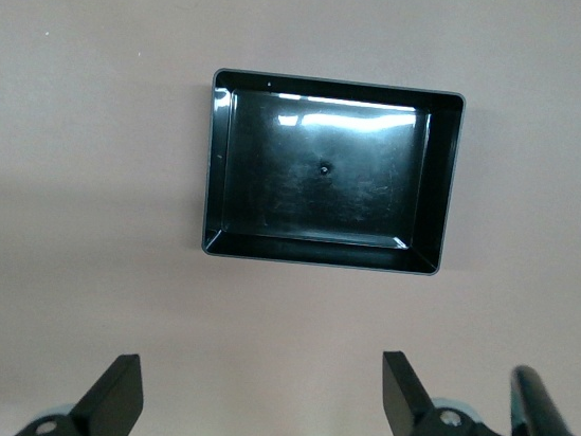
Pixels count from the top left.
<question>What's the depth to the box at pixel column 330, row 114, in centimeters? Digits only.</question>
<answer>61.4</answer>
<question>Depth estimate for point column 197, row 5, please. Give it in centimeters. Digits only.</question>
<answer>58.8</answer>
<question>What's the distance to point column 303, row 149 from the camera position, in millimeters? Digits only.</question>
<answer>623</answer>
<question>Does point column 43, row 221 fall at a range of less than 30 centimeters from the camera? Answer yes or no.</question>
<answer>No</answer>
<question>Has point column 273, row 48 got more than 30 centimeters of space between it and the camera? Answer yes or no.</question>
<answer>Yes</answer>
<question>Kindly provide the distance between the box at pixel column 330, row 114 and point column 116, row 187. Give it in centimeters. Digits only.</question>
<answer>34.9</answer>
